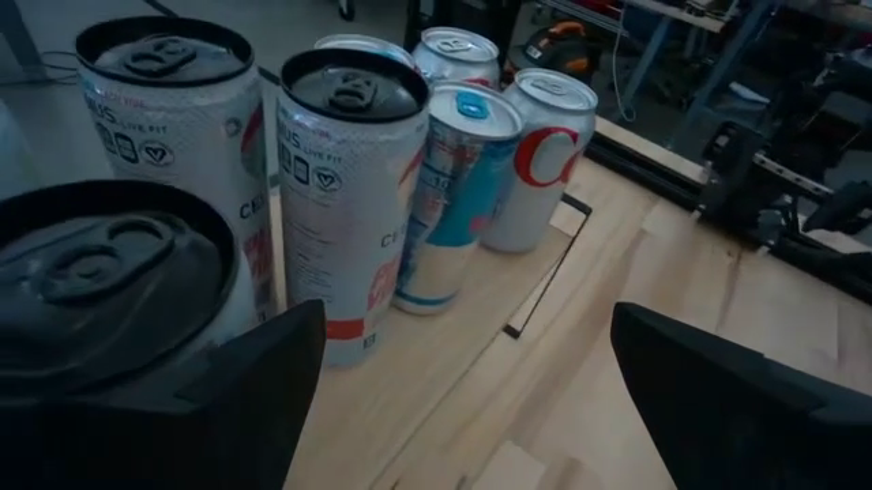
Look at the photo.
The separation between the fingertips and the red-lettered can at (455, 55) measures two hundred twenty-eight millimetres.
The TCP reaches the silver can at (552, 100) after a tool-frame translation of fifty-eight millimetres right, fifty millimetres up and one hundred eighty-four millimetres forward.
